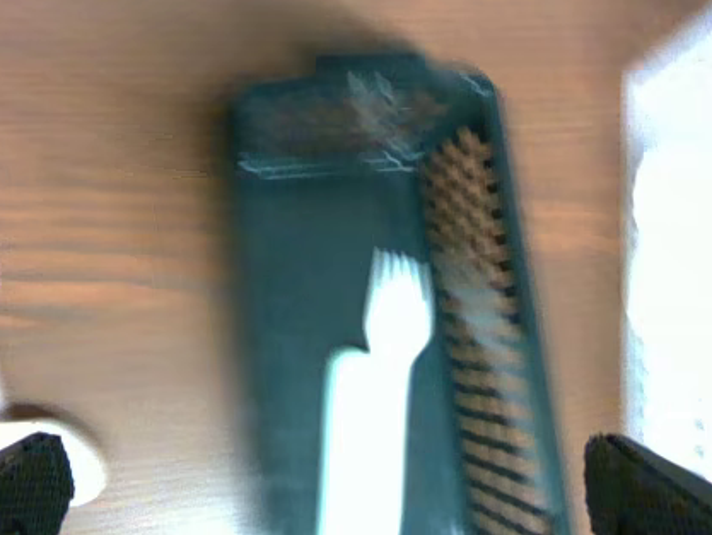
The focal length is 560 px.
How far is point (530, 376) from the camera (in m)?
0.242
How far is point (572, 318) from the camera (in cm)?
33.4
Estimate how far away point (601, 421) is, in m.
0.329
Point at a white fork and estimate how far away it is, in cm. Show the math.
Position in the image: (367, 397)
Edges: (325, 409), (406, 422)
Size in pixels = sqrt((406 - 325)^2 + (422 - 409)^2) = 82 px
True size ≈ 4.5 cm
Distance from the camera = focal length * true size / size in pixels = 560 * 4.5 / 82 = 30.7 cm
